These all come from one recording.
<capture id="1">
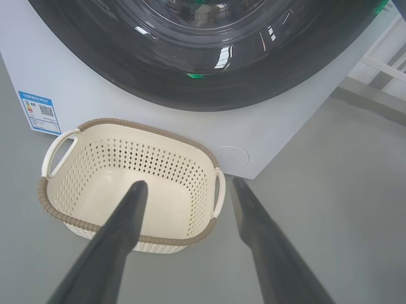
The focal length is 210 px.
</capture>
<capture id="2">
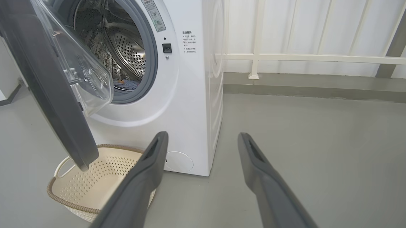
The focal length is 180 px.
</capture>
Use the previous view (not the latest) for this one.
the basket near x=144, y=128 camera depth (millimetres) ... 413
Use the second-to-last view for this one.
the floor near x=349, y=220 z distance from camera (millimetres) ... 607
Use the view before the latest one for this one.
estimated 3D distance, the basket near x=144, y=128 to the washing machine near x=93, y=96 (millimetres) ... 109
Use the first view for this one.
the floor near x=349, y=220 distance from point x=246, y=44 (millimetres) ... 587
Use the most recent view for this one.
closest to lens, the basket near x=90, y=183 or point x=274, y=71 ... basket near x=90, y=183
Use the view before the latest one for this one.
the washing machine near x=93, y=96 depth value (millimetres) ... 373
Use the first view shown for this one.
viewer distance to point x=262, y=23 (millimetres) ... 286
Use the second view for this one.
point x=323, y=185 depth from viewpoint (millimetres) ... 566
